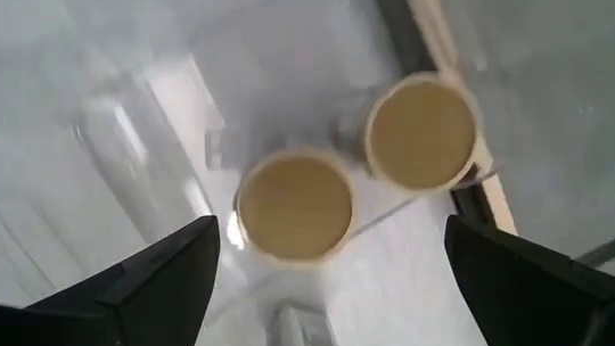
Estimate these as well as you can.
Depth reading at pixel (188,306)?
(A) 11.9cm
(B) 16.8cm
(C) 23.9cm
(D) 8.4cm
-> (D) 8.4cm
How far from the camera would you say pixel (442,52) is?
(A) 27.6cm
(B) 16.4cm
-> (A) 27.6cm
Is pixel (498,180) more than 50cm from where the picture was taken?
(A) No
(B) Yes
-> (A) No
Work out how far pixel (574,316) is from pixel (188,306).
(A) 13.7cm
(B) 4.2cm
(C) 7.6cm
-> (C) 7.6cm
